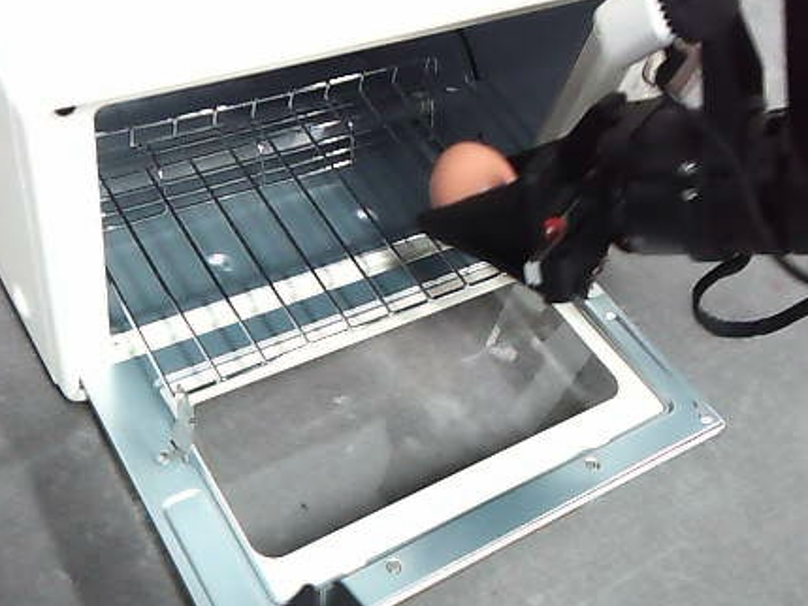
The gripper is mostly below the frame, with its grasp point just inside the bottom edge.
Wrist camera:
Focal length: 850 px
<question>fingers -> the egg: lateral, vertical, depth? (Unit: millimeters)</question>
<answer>right by 74 millimetres, up by 29 millimetres, forward by 347 millimetres</answer>
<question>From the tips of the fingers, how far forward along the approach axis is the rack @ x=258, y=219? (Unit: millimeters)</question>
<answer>around 422 millimetres</answer>
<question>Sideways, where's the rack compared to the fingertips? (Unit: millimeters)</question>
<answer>left by 42 millimetres</answer>
